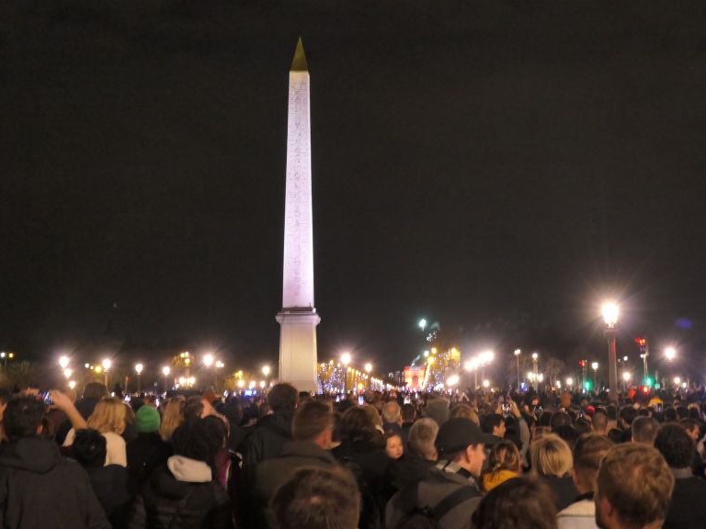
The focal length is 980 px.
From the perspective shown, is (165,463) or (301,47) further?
(301,47)

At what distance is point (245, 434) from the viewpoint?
10.3 metres

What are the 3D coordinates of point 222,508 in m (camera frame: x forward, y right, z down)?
(6.06, -0.81, 1.51)

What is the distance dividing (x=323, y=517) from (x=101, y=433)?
5083 millimetres

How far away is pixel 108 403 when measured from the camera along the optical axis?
29.5 feet

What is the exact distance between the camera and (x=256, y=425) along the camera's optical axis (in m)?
10.5

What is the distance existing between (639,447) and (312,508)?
6.03 feet

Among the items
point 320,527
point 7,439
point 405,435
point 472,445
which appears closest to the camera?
point 320,527

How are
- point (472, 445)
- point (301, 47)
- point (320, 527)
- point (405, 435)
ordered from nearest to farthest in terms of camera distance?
point (320, 527)
point (472, 445)
point (405, 435)
point (301, 47)

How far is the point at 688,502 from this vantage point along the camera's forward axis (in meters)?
6.38

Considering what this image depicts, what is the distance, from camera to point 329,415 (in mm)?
6908

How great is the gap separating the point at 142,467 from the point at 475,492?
4.10 metres

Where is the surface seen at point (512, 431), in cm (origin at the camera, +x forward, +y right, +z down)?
(1236, 203, 212)

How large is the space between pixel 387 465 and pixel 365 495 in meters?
0.36

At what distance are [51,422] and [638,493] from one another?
7.56 m

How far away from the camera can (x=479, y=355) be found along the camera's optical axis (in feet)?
213

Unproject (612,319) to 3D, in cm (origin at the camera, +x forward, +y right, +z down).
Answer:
(2025, 543, 114)

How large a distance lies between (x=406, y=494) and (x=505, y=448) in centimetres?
166

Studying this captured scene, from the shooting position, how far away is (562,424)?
39.4 ft

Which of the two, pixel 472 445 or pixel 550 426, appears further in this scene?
pixel 550 426

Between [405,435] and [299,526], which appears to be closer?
[299,526]

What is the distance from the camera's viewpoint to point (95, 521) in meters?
6.53

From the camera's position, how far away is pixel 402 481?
6.54 m
